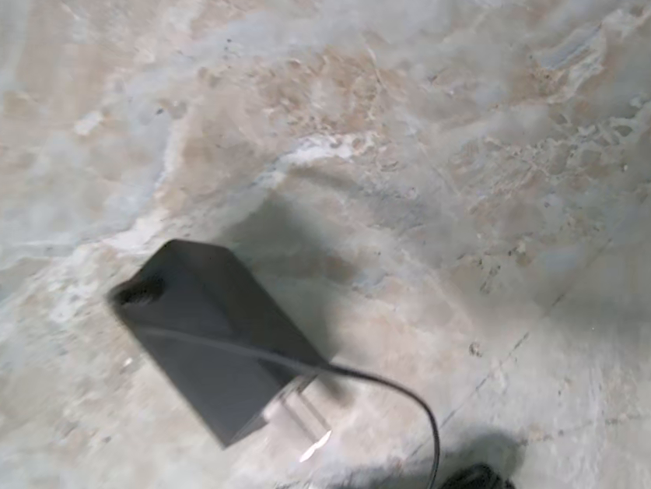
(1) Which object lies further away from the lens, the spot at pixel 203,330 or the spot at pixel 71,224?
Solution: spot at pixel 71,224
(2) Camera distance of the spot at pixel 152,188? Report lengths in meters.
Solution: 0.195
(3) Report the depth value at the spot at pixel 328,217. Report lengths in meters.
Solution: 0.176
(4) Please determine how far apart the spot at pixel 203,330 and the spot at pixel 93,204 are. Report lengths in meters.
Solution: 0.079
(5) Of the two, the spot at pixel 633,382 and the spot at pixel 93,204, which is closest to the camera?
Solution: spot at pixel 633,382
(6) Looking at this photo, what's the depth of the spot at pixel 576,109? Report lengths in meters.
Solution: 0.155
